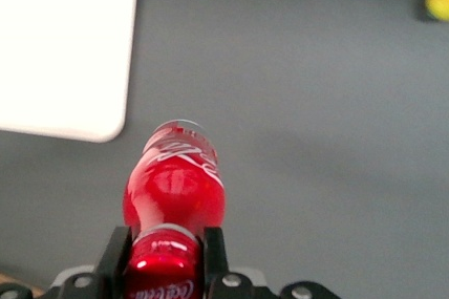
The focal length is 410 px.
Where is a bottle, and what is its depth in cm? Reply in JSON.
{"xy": [174, 191], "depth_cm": 17.9}
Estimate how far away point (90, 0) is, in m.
0.483
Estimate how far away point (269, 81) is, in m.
0.508
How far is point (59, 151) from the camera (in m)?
0.522
